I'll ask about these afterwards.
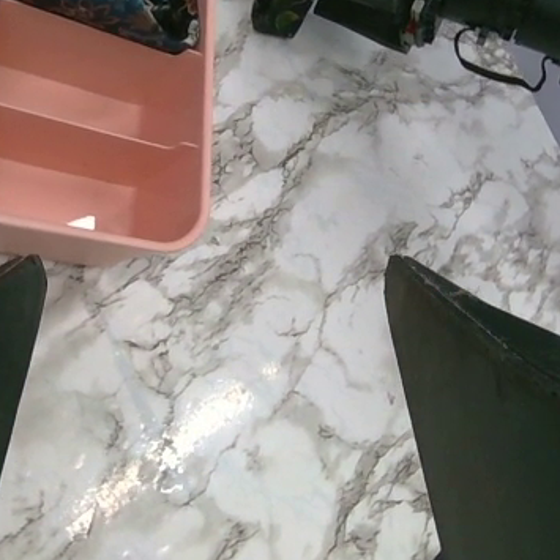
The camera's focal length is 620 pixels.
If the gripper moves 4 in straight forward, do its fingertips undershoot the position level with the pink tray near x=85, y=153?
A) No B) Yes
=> B) Yes
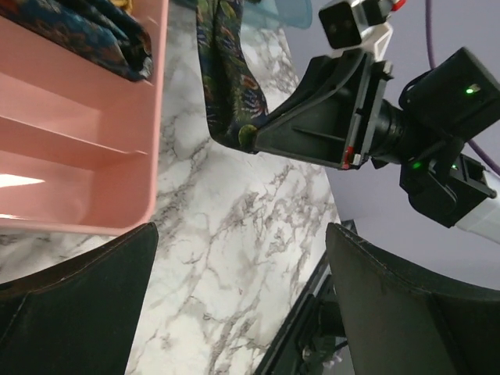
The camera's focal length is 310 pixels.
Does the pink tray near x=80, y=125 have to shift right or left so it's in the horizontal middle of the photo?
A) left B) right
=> B) right
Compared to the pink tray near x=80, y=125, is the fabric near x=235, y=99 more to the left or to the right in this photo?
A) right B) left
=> A) right
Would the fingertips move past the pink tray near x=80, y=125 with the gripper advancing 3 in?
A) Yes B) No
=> B) No
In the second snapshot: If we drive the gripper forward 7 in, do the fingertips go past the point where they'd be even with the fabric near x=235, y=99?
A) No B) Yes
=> B) Yes
